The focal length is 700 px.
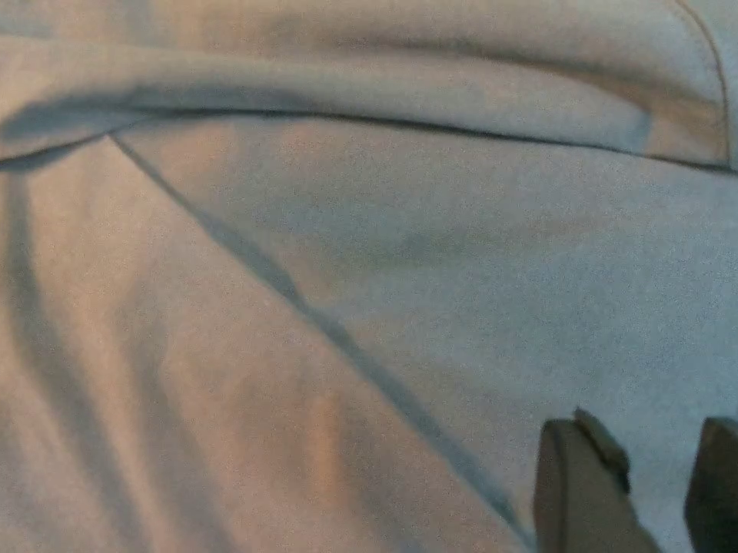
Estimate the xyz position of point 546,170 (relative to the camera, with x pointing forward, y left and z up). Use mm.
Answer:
(236, -60, 36)

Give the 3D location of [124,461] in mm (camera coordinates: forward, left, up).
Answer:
(241, 84, -63)

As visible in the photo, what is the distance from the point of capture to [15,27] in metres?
0.25

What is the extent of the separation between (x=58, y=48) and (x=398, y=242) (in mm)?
135

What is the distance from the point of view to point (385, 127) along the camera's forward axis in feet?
0.79

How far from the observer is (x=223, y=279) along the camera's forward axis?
0.788 feet

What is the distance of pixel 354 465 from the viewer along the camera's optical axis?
0.773 ft

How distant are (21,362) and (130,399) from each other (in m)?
0.04

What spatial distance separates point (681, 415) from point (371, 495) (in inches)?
4.20

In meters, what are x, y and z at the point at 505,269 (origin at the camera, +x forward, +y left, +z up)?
(0.235, -0.046, 0.002)

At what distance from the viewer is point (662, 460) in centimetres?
23.0

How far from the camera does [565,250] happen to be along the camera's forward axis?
9.22 inches

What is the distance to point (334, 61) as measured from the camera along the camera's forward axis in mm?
241

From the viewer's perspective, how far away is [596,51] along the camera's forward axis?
23.6 cm

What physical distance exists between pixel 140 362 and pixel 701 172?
200 mm

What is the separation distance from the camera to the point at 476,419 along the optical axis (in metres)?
0.23

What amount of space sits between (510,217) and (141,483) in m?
0.15
